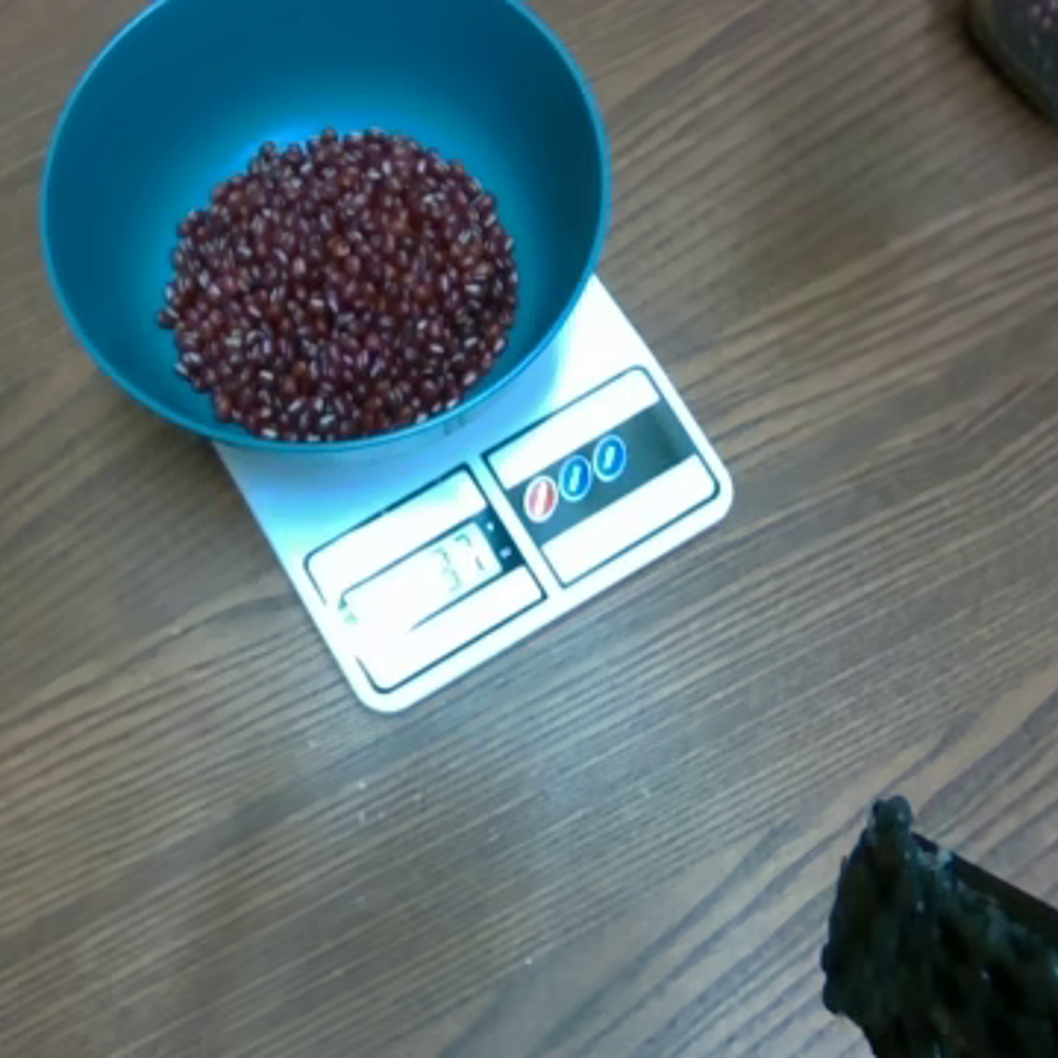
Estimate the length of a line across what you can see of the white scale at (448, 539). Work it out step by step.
True size ≈ 15.0 cm
Opposite edges: (298, 587), (661, 377)
Apparent size = √((661 − 298)² + (587 − 377)²) = 419 px
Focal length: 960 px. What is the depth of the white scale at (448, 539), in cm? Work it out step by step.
Depth = focal length × true size ÷ apparent size = 960 × 15.0 ÷ 419 = 34.4 cm
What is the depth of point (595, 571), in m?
0.334
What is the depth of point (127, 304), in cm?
31.7
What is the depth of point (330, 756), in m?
0.338
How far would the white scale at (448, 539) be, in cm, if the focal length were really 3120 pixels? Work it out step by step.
Depth = focal length × true size ÷ apparent size = 3120 × 15.0 ÷ 419 = 111.7 cm
